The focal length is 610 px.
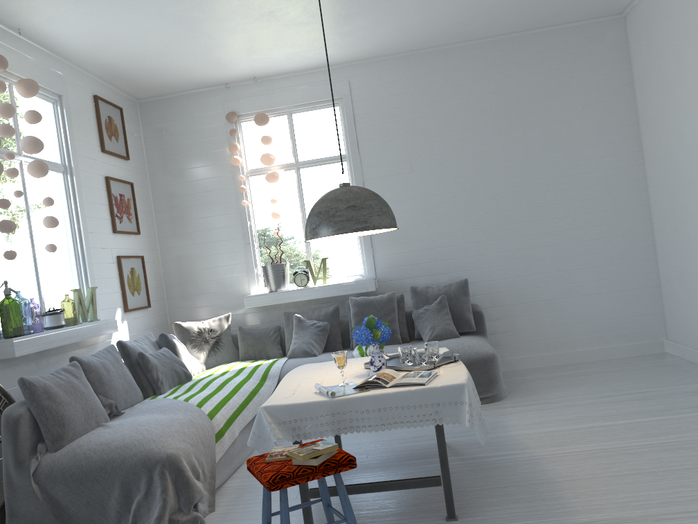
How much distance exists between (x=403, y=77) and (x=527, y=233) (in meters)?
2.23

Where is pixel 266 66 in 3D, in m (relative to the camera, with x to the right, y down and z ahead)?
(-0.90, -2.13, 6.76)

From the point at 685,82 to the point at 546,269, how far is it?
89.9 inches

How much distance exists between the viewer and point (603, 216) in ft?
22.1

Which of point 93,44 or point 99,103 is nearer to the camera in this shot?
point 93,44

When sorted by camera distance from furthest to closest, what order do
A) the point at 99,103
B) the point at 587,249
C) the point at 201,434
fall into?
the point at 587,249
the point at 99,103
the point at 201,434

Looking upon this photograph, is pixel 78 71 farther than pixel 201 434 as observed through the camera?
Yes

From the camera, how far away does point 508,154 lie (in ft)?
22.4

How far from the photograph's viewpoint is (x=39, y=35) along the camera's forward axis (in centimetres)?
521

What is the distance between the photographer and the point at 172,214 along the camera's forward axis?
7.27 metres

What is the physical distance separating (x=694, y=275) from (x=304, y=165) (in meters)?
4.20

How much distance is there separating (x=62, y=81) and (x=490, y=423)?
4.86 metres

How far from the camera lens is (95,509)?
3.60 metres

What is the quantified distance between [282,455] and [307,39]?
4.54 meters

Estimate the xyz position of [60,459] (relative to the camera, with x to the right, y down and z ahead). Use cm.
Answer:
(-175, 120, 371)

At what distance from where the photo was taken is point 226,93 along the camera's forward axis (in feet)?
23.6

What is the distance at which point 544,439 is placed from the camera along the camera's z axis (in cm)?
431

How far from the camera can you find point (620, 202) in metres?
6.70

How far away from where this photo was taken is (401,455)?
4378mm

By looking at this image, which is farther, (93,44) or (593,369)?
(593,369)

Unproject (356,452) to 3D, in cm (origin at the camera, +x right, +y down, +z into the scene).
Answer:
(5, 144, 461)

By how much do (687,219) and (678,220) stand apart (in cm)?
19

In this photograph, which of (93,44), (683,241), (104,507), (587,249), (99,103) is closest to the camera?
(104,507)
